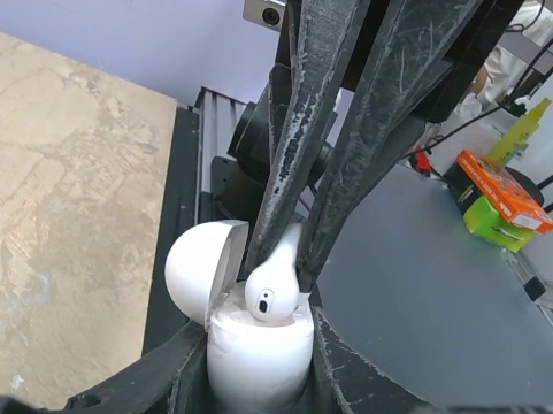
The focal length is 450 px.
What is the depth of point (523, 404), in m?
0.473
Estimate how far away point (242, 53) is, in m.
0.648
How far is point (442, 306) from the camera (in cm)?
54.1
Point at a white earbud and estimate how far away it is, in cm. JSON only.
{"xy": [273, 286], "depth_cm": 9.9}
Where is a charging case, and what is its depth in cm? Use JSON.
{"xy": [260, 359], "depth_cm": 9.3}
